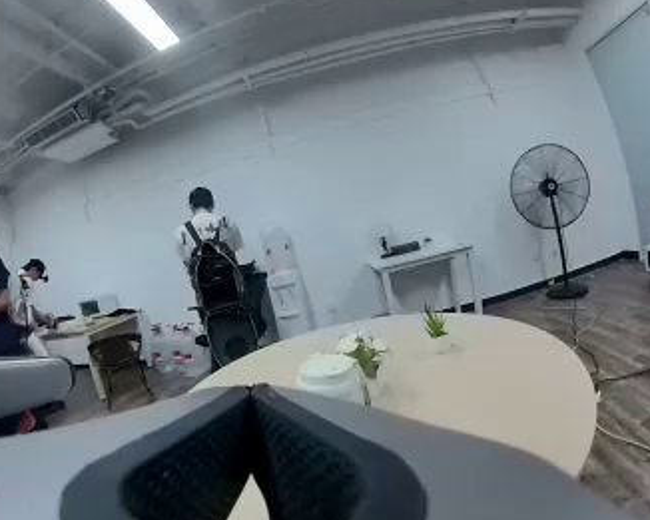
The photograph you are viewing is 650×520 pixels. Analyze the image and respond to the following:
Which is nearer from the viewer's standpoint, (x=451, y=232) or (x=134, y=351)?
(x=134, y=351)

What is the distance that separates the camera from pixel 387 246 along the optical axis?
9.987 feet

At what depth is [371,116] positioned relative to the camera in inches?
117.74

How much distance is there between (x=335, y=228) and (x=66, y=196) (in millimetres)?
3508

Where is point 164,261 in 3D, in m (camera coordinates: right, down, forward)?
(-1.764, 0.040, 3.020)

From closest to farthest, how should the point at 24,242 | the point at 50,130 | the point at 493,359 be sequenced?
the point at 493,359 < the point at 50,130 < the point at 24,242

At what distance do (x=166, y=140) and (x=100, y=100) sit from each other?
87.2 centimetres

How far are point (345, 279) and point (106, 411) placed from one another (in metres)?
2.573

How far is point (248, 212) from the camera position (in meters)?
3.016

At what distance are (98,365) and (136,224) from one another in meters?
1.640

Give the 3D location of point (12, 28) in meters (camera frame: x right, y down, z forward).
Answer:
(-2.392, -1.896, 1.177)

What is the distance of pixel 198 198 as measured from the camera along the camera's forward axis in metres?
1.968

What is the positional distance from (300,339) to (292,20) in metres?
3.121

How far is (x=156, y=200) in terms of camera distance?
299.7 cm

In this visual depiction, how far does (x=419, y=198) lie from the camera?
9.950 ft

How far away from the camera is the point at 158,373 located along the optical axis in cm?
286.3

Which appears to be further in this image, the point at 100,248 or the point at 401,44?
the point at 100,248

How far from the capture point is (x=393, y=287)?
303.4cm

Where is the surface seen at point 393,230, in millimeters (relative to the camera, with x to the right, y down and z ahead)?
(687, -291, 3043)

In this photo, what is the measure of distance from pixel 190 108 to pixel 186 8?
3.606 feet

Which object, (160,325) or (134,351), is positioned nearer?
(134,351)

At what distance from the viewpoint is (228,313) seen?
183.7 centimetres

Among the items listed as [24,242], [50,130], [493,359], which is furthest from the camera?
[24,242]
